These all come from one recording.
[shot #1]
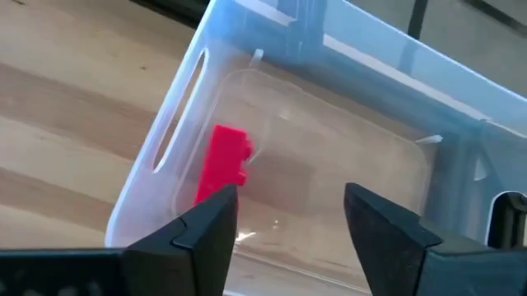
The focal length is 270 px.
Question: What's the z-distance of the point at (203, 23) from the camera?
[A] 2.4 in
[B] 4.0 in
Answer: [B] 4.0 in

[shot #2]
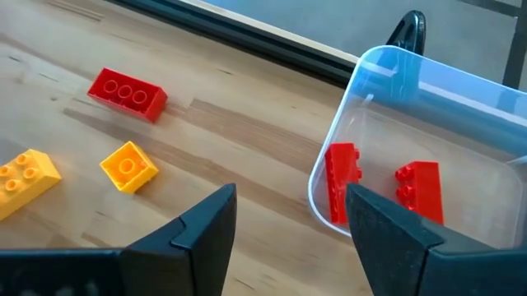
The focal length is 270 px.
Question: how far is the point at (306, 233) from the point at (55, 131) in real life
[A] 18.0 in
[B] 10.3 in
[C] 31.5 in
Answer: [B] 10.3 in

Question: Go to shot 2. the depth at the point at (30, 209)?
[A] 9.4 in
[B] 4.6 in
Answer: [A] 9.4 in

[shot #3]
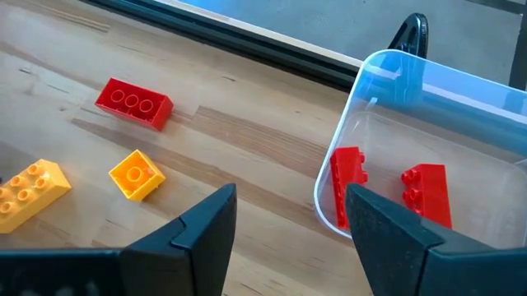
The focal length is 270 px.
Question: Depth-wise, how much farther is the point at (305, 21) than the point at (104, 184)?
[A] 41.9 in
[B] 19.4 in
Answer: [A] 41.9 in

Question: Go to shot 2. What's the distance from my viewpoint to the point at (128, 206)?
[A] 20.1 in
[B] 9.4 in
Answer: [B] 9.4 in

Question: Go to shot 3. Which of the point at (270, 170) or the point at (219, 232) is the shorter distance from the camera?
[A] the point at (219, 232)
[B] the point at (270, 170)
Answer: [A] the point at (219, 232)

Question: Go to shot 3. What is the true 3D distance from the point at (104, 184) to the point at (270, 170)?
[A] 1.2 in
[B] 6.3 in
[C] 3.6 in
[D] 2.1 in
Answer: [B] 6.3 in

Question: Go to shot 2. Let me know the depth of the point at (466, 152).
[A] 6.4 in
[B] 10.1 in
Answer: [B] 10.1 in

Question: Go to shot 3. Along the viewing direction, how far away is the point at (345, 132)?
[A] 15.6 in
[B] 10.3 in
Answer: [B] 10.3 in

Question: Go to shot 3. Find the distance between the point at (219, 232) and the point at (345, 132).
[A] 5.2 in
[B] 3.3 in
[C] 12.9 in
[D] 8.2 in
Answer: [D] 8.2 in

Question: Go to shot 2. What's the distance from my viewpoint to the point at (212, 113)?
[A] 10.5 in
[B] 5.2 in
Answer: [A] 10.5 in

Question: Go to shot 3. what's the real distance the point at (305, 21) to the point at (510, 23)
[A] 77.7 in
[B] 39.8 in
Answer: [B] 39.8 in

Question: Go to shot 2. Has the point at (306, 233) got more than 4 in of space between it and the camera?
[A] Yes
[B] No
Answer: [A] Yes

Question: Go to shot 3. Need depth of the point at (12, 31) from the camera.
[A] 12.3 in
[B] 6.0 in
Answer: [A] 12.3 in

